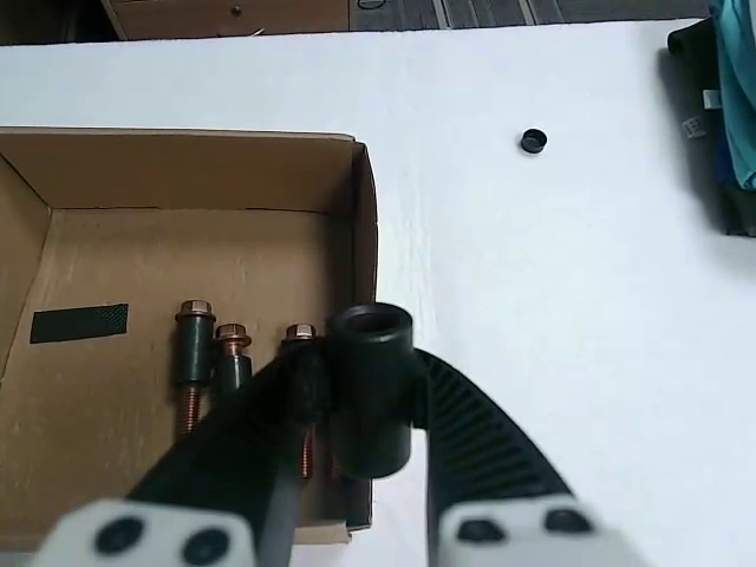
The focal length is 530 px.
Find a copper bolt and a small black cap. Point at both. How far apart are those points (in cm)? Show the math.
Copper bolt: pixel (232, 336), depth ≈ 26.5 cm
Small black cap: pixel (534, 141), depth ≈ 34.1 cm
Offset across the image ≈ 20.7 cm
Depth offset = 34.1 - 26.5 = 7.6 cm
Total distance = √(offset across the image² + depth offset²) = √(20.7² + 7.6²) = 22.1 cm
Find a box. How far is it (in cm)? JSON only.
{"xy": [145, 219], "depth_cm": 30.7}
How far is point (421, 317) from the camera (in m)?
0.29
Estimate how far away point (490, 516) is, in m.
0.08
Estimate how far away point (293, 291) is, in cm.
29.3
